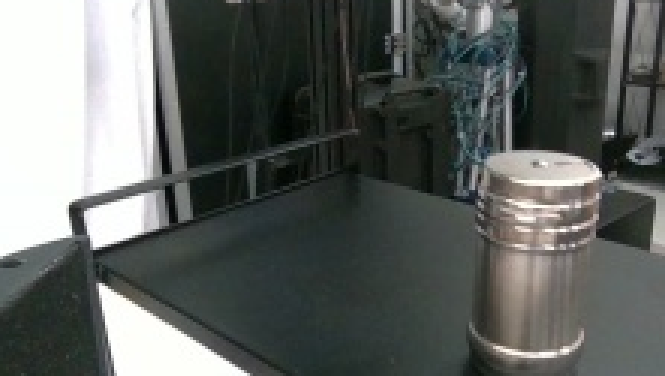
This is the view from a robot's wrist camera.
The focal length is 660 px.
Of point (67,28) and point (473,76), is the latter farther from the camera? yes
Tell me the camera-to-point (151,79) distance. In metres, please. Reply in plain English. Roughly 1.89 m.
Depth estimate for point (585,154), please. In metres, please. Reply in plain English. 2.45 m.
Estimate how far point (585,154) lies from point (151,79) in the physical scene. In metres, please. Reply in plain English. Approximately 1.59 m.
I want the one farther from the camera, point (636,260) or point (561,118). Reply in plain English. Point (561,118), by depth.
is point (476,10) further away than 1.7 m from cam yes
